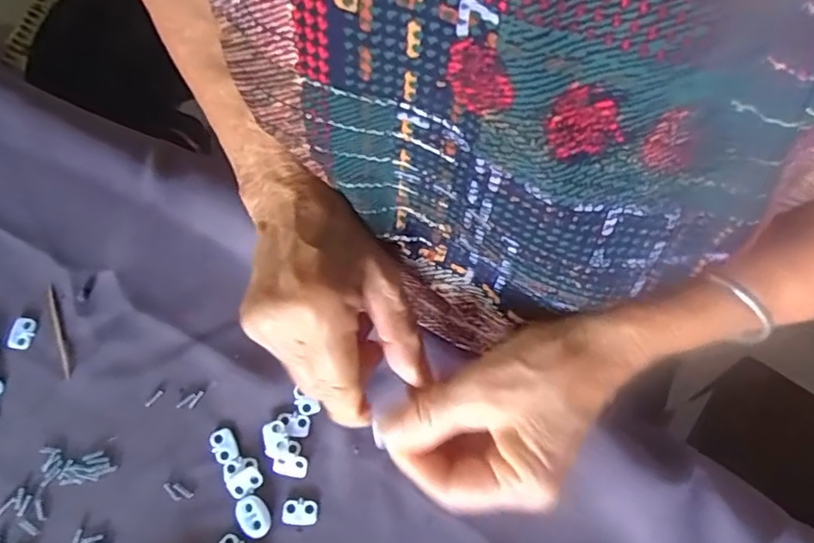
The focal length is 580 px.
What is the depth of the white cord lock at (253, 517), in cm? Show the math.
Endpoints: (243, 497), (263, 536)
Actual size: about 2.4 cm
Size in pixels = sqrt((263 - 243)^2 + (536 - 497)^2) = 44 px
Depth = focal length * actual size / size in pixels = 580 * 2.4 / 44 = 31.6 cm
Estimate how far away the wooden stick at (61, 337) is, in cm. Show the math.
Endpoints: (48, 286), (68, 379)
Actual size: about 5.6 cm
Size in pixels = sqrt((68 - 48)^2 + (379 - 286)^2) = 95 px
Depth = focal length * actual size / size in pixels = 580 * 5.6 / 95 = 34.2 cm
